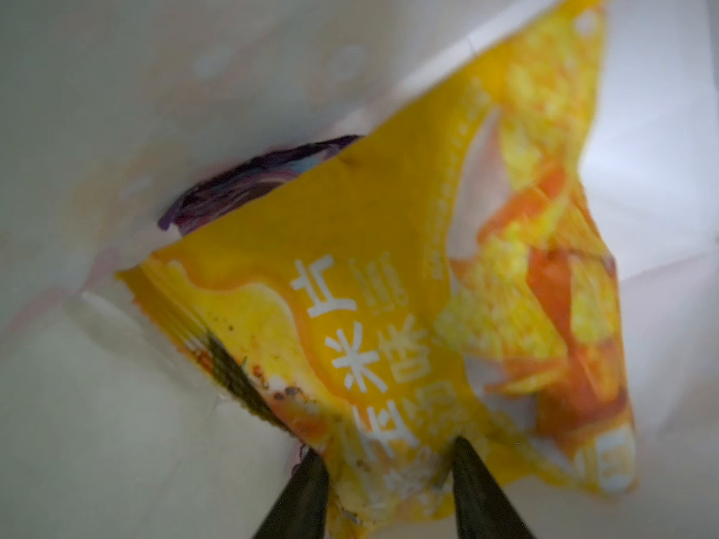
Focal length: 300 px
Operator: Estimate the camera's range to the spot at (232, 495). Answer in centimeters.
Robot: 17 centimeters from the camera.
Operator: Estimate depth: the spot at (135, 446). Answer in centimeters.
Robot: 19 centimeters.
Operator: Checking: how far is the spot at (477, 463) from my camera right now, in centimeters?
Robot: Maybe 7 centimeters.
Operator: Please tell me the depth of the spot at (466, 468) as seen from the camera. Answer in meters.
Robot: Close to 0.07 meters.
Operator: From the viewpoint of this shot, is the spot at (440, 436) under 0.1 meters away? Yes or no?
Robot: yes
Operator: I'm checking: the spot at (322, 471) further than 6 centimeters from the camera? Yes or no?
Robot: yes
